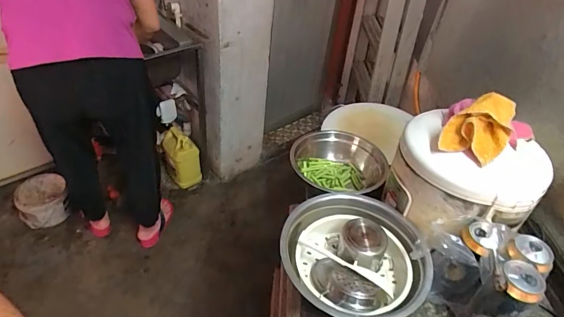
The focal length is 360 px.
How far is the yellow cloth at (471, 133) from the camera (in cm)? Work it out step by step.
Opposite edges: (506, 97), (480, 165)
True size ≈ 12.6 cm
Apparent size = sqrt((506 - 480)^2 + (165 - 97)^2) = 73 px
Depth = focal length * true size / apparent size = 360 * 12.6 / 73 = 62.1 cm
